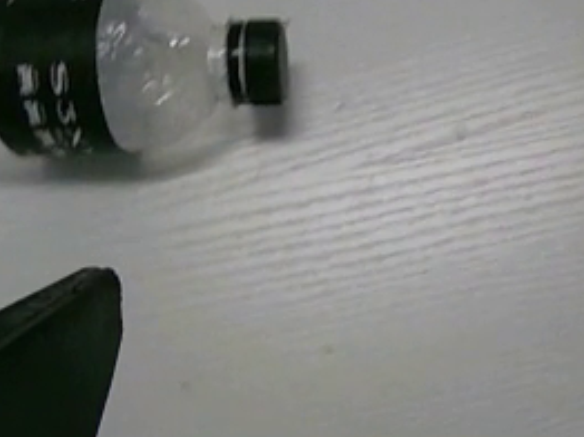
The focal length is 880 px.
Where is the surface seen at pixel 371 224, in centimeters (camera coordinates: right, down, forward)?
(3.1, 0.2, 33.7)

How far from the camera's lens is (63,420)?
5.19 inches

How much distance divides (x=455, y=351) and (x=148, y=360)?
115 mm

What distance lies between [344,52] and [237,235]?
85 mm

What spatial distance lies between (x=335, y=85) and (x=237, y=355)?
0.367 ft

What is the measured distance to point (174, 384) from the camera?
13.19 inches

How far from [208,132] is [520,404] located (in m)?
0.159

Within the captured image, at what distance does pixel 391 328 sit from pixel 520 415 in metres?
0.057

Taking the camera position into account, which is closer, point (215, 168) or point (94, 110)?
point (94, 110)

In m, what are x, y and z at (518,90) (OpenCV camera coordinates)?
(0.090, -0.051, 0.339)

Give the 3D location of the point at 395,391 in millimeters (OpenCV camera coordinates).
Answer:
(39, 64, 324)

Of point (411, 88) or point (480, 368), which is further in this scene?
point (411, 88)

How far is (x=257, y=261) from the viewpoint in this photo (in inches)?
13.38

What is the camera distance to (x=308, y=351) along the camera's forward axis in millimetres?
331

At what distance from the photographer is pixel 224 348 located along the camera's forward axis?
13.20 inches

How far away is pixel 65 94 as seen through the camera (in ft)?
1.008

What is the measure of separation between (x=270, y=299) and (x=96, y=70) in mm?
105

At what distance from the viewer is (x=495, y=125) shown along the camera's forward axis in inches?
13.29

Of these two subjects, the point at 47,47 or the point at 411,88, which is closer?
the point at 47,47

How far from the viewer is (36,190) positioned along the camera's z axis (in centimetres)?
35.7

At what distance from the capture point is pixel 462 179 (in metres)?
0.335
